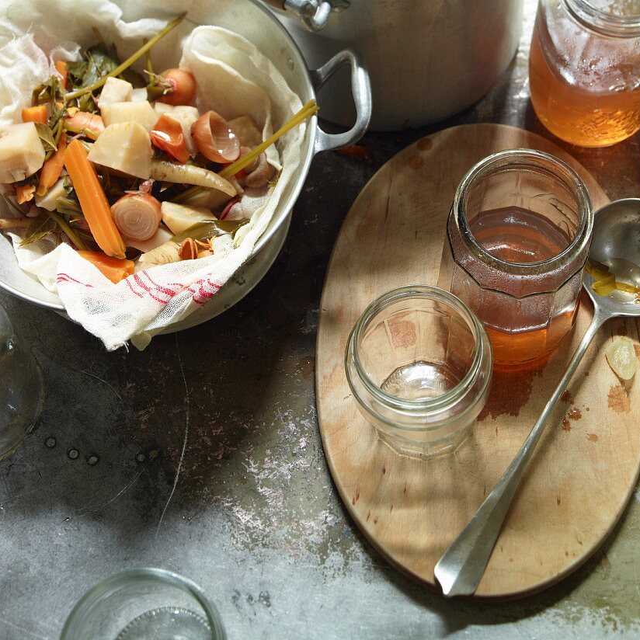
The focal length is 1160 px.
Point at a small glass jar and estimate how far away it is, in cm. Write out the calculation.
Position in the image: (520, 249)
Endpoints: (520, 148), (520, 363)
Size in pixels = 363 - 148 = 215 px
True size ~ 13.5 cm
Depth = focal length * true size / size in pixels = 1160 * 13.5 / 215 = 72.8 cm
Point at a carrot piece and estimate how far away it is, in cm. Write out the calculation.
Position in the image: (92, 200)
Endpoints: (70, 143), (116, 257)
Size in pixels = sqrt((116 - 70)**2 + (257 - 143)**2) = 123 px
True size ~ 8.0 cm
Depth = focal length * true size / size in pixels = 1160 * 8.0 / 123 = 75.4 cm
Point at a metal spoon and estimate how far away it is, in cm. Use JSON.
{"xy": [631, 259], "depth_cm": 78.6}
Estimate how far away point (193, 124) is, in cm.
77.5
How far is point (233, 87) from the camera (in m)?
0.796
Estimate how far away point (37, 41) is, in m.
0.796
